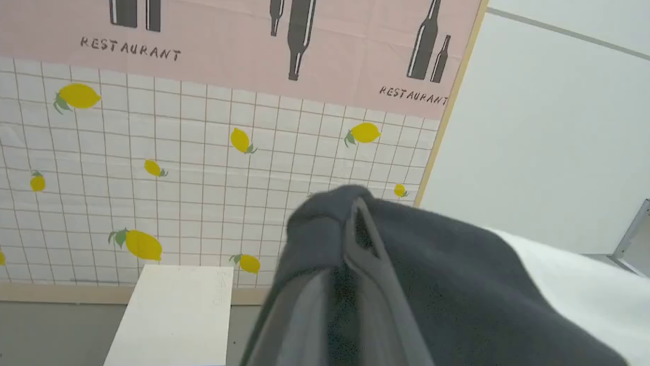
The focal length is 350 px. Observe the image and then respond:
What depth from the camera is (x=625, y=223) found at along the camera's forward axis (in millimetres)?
1452

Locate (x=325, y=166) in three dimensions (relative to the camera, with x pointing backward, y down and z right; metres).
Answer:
(-0.838, -0.040, -0.001)

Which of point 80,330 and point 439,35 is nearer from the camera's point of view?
point 439,35

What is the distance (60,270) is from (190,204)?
1.226ft

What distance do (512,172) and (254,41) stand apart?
97.5cm

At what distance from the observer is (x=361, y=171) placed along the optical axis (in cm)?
86.4

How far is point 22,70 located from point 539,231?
5.391 ft

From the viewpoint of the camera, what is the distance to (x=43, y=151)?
0.700m

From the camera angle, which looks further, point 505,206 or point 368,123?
point 505,206

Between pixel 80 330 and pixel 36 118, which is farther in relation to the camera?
pixel 80 330

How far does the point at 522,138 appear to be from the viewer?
3.754 ft

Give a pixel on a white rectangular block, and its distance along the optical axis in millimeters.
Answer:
(173, 318), 755 millimeters

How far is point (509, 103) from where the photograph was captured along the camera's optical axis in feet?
3.526

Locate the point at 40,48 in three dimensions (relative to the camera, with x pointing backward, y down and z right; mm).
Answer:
(-614, -247, -520)

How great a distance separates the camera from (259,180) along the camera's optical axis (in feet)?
2.694

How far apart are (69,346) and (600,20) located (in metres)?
1.692

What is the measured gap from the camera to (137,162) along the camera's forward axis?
29.48 inches

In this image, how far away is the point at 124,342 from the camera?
26.91 inches
